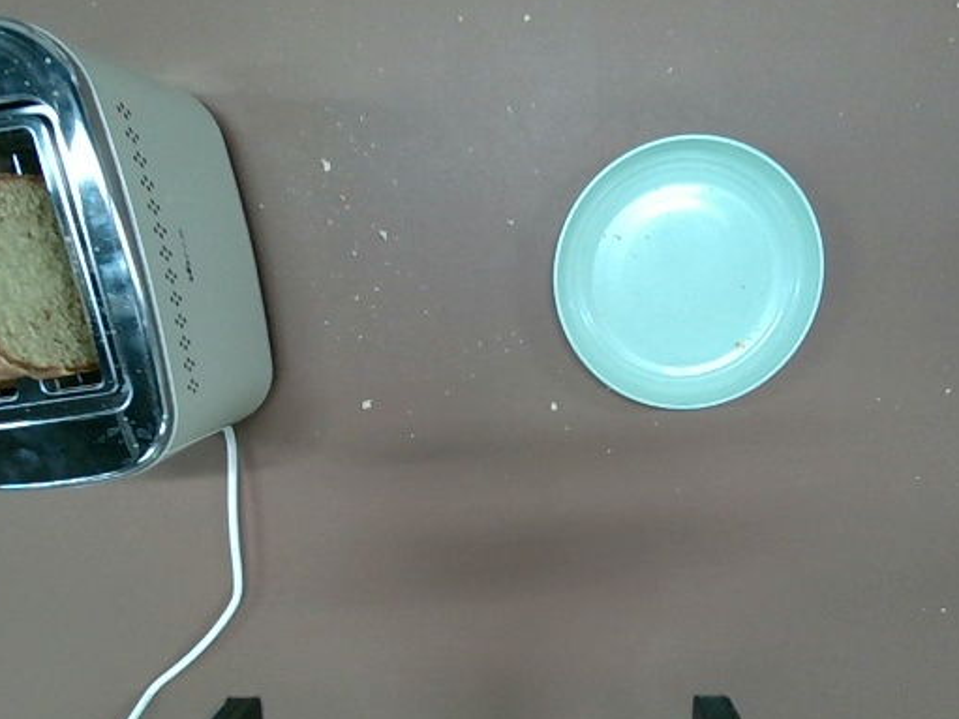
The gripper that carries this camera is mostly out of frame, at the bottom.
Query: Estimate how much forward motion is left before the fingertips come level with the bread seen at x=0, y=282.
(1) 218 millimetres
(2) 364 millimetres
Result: 1
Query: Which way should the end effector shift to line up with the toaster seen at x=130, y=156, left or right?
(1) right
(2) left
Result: 2
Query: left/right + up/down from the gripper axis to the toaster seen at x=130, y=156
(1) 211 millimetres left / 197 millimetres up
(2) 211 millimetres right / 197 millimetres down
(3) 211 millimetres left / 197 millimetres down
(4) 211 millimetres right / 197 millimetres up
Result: 1
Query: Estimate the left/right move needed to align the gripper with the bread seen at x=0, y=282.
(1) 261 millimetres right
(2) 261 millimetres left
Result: 2
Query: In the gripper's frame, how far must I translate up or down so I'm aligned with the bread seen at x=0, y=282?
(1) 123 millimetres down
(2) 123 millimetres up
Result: 2
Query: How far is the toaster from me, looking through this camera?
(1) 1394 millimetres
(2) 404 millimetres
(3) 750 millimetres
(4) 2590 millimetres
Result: 2
